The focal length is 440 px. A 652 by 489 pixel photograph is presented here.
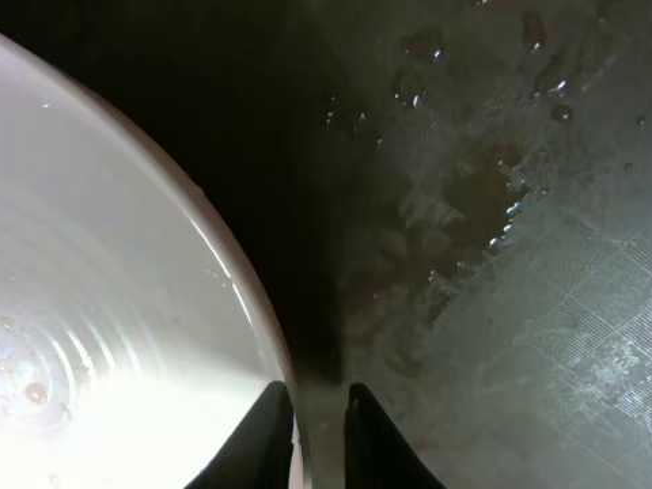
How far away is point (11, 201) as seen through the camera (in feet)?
0.332

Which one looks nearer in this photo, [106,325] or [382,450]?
[382,450]

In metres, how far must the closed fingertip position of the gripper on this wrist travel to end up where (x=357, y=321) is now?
0.020

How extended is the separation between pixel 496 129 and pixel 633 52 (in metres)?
0.024

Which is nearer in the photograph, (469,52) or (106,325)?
(469,52)

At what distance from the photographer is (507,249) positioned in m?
0.089

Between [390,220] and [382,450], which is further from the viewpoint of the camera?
[390,220]

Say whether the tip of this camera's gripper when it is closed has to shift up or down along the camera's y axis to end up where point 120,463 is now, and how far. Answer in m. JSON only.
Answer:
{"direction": "down", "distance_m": 0.028}

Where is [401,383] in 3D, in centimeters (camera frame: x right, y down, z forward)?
(1.8, 3.3, 10.4)

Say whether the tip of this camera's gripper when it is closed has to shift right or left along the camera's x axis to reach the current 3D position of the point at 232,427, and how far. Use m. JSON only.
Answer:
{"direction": "left", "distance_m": 0.022}

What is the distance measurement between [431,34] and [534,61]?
0.060 feet

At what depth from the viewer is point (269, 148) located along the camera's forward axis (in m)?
0.090

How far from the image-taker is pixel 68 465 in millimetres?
129

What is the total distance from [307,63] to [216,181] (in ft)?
0.102

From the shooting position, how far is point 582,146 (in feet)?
0.262

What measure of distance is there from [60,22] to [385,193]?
0.075 m

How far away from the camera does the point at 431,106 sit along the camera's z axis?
0.268 ft

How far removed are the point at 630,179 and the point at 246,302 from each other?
7.9 centimetres

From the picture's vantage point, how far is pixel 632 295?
8.8 cm

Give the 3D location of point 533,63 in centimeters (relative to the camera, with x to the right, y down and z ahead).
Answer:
(3.6, -3.1, 7.6)

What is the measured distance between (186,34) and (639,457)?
0.435 ft

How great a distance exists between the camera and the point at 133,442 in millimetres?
121

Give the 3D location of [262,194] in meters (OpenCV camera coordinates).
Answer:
(-0.013, -0.011, 0.093)

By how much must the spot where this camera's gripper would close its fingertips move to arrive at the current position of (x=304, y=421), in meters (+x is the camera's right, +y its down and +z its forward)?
(-0.003, 0.011, 0.018)

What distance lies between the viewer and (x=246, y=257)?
9.9 centimetres
